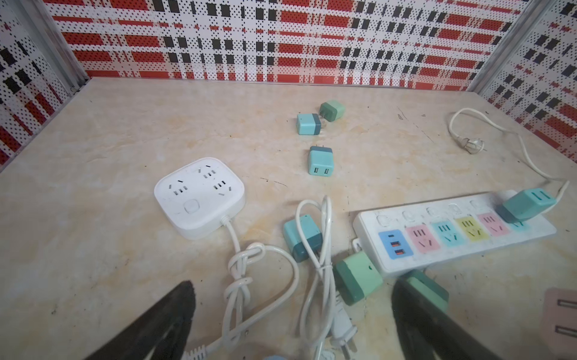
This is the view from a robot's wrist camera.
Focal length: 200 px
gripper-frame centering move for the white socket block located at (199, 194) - 4.8 in to the left, 2.0 in down.
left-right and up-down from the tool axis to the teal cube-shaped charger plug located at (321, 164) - 2.0 in to the right, 1.8 in down.
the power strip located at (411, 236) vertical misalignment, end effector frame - 3.8 in down.
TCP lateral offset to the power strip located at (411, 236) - 6.2 in to the right.
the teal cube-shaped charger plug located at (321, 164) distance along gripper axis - 9.9 in.
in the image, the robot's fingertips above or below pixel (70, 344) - Above.
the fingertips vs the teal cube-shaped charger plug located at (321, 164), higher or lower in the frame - Lower.
